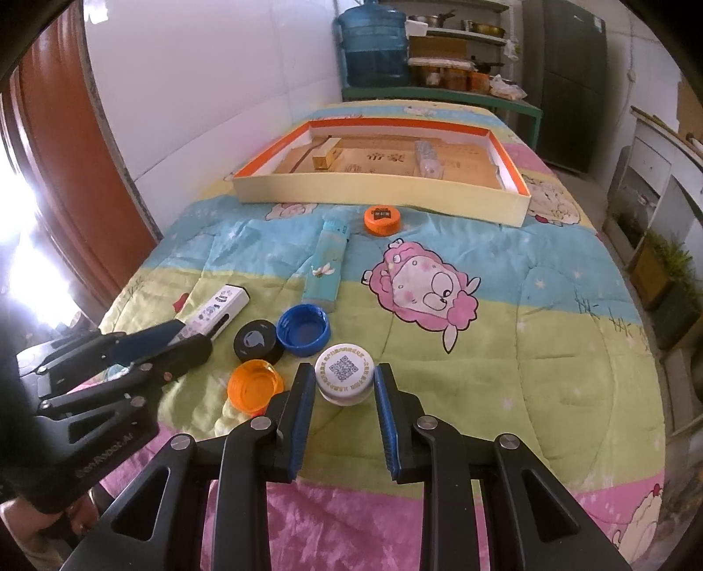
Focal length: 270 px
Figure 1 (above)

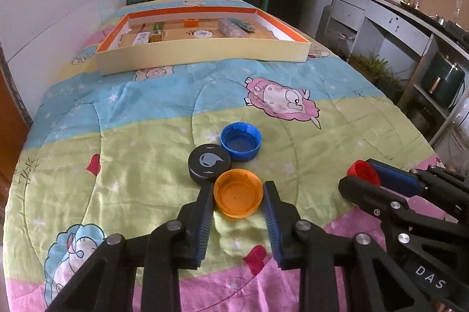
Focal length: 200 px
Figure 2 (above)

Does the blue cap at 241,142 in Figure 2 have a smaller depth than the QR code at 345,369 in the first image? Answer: Nope.
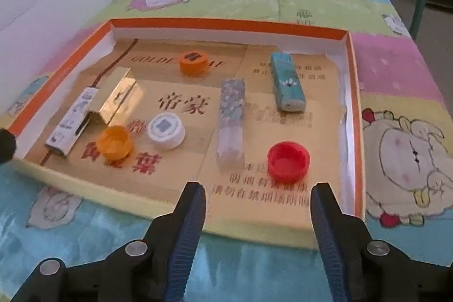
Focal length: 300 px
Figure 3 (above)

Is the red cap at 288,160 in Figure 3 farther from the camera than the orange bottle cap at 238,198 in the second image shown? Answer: Yep.
